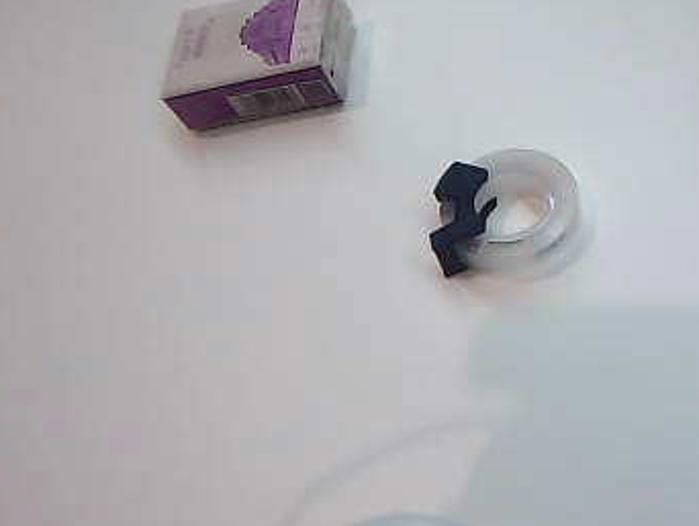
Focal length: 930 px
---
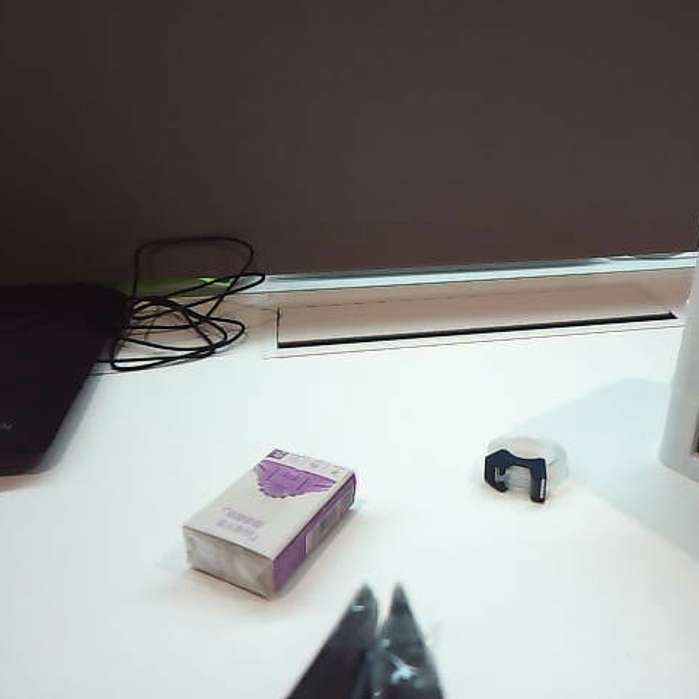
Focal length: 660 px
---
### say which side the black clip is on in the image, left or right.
Right.

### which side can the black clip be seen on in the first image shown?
Right.

